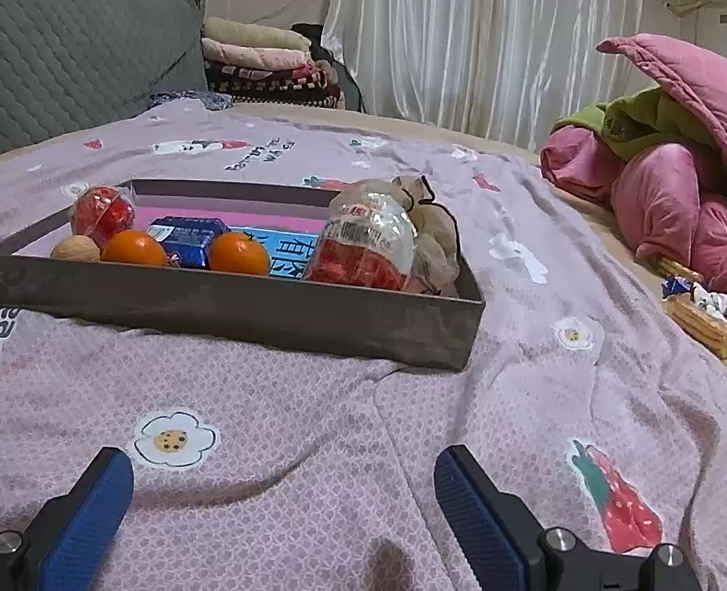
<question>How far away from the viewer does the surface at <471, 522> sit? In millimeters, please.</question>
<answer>approx. 89 mm</answer>
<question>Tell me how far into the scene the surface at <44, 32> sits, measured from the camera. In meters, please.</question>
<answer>approx. 0.708 m</answer>
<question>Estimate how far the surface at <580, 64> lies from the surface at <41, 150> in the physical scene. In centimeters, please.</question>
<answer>approx. 307.4 cm</answer>
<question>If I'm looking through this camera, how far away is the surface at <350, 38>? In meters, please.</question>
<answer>approx. 2.418 m</answer>
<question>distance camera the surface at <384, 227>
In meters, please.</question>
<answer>approx. 0.213 m</answer>
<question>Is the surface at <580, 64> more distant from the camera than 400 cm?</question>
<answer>no</answer>
